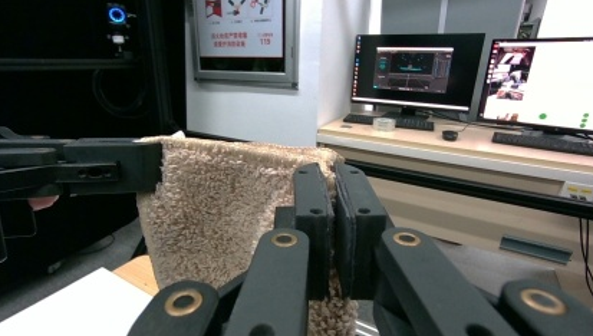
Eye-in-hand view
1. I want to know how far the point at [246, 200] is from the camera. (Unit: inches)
It's roughly 6.2 in from the lens.
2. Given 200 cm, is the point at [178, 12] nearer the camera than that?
yes
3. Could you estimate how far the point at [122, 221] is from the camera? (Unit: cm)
175.8 cm from the camera.
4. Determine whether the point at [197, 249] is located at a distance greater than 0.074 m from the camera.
yes
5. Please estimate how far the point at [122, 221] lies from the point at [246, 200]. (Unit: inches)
About 74.3 in apart.
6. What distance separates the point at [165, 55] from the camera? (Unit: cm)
It's roughly 142.2 cm from the lens.
